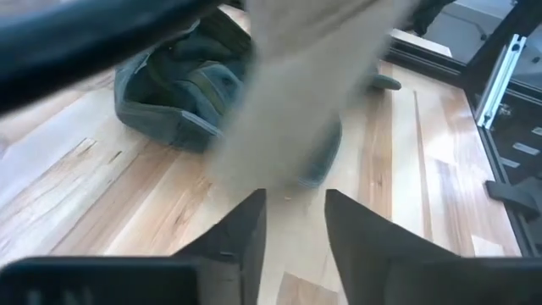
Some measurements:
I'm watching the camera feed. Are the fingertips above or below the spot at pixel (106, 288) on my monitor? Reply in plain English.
In the frame, the fingertips are above the spot at pixel (106, 288).

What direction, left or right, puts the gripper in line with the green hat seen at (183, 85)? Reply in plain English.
Should be left.

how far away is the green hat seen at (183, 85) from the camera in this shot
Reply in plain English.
That's 0.286 m.

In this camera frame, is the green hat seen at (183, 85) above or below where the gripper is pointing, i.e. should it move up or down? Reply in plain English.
Move the hand up.

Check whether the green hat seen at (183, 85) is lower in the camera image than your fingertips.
No.

